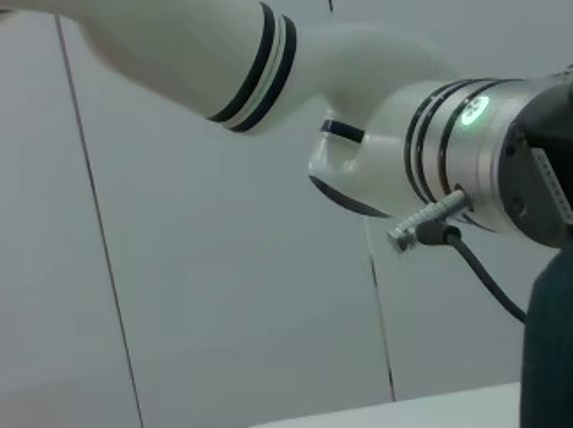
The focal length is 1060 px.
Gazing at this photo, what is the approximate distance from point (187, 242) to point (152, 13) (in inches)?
41.84

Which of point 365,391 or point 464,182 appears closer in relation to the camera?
point 464,182

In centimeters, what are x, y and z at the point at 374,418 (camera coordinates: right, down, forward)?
(6.4, 14.8, 76.3)

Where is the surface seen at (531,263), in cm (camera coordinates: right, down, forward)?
(34.1, 6.9, 147.7)

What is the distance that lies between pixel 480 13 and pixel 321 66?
98.0cm

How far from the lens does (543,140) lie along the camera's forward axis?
1.282 ft

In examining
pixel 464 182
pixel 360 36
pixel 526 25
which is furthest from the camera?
pixel 526 25

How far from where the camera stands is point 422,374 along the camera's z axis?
1520 mm

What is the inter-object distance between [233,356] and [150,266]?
176 mm

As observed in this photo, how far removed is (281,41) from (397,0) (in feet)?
3.215

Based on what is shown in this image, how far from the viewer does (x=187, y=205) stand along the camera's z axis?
1.510 meters

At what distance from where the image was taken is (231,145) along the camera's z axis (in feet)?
4.902

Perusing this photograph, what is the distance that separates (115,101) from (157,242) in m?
0.204

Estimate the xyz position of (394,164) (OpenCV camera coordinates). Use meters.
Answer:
(0.048, -0.022, 0.478)

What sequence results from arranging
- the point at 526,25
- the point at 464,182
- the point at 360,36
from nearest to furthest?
1. the point at 464,182
2. the point at 360,36
3. the point at 526,25

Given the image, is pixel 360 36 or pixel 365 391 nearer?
pixel 360 36

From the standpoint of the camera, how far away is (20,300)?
5.056ft

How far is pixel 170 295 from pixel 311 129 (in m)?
0.311

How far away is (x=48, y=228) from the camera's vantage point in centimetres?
152.5

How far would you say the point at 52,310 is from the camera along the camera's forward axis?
60.66 inches

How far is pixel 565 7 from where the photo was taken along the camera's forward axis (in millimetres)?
1416

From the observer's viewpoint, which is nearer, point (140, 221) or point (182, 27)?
point (182, 27)

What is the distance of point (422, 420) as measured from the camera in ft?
2.443
